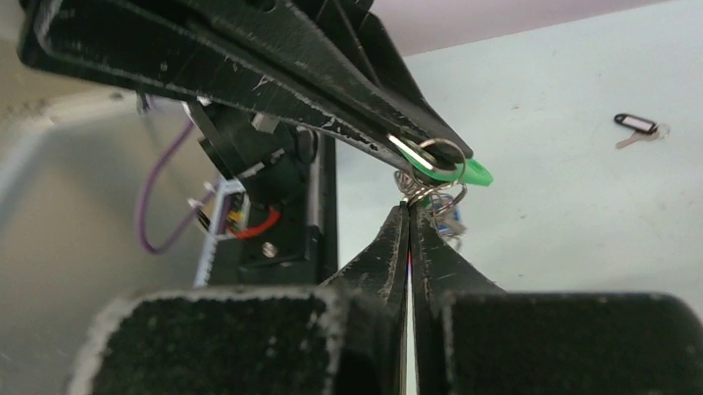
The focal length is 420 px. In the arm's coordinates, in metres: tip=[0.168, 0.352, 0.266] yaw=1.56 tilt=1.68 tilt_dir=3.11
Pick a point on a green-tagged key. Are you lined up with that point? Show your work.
Green-tagged key: pixel (474, 172)
Where the gripper would land if it went straight down: (410, 214)
Gap right in the image: about 0.024 m
Gap up in the image: about 0.009 m
Image right, in the arm's axes = (cos(yaw), sin(yaw)) = (cos(1.56), sin(1.56)) = (0.011, 1.000)
Image up, in the arm's axes = (-sin(yaw), cos(yaw)) = (-1.000, 0.011)
Move = gap right * image right + gap up * image up = 0.024 * (0.011, 1.000) + 0.009 * (-1.000, 0.011) = (-0.009, 0.024) m
Goal = tip + move = (0.168, 0.352) + (-0.009, 0.024) = (0.159, 0.376) m
Distance to move = sqrt((-0.009)^2 + 0.024^2) = 0.026 m
Lined up (within 0.02 m)? 0.026 >= 0.02, so no
